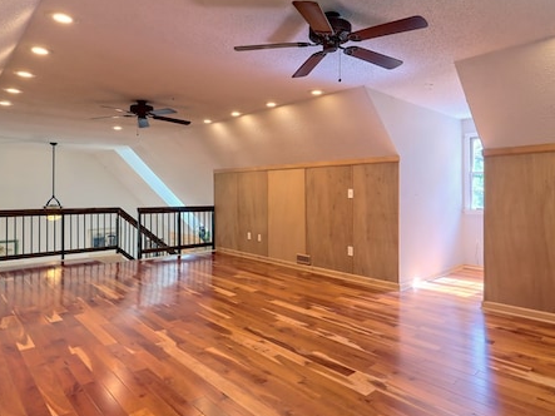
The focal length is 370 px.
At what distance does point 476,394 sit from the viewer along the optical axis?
2.36 metres

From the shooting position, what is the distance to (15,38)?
2878 millimetres

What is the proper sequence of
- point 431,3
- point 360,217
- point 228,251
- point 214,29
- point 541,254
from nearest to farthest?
point 431,3, point 214,29, point 541,254, point 360,217, point 228,251

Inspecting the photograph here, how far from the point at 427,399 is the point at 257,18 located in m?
2.74

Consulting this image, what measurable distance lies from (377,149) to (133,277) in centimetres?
396

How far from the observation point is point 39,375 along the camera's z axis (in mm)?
2705

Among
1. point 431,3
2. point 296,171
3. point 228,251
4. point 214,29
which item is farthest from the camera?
point 228,251

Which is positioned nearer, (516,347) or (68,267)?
(516,347)

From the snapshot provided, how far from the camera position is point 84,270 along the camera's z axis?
6.09 m

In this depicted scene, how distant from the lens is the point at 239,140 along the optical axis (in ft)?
22.0

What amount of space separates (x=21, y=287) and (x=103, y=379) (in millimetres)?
3252

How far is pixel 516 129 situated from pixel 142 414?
13.0 feet

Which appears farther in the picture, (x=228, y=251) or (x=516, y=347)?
(x=228, y=251)

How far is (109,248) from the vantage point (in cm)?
718

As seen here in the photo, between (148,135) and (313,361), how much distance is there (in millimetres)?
6572

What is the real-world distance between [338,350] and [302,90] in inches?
115

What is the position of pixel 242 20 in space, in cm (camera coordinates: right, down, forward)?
(-25, -134, 262)

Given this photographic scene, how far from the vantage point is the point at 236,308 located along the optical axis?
163 inches

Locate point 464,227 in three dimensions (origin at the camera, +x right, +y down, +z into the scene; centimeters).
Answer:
(309, 31, 607)

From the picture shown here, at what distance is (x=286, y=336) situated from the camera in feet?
11.0

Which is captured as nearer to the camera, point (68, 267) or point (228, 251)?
point (68, 267)

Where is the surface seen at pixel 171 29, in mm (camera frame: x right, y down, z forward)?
(-801, -1352, 2808)

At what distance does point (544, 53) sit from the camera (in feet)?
9.52
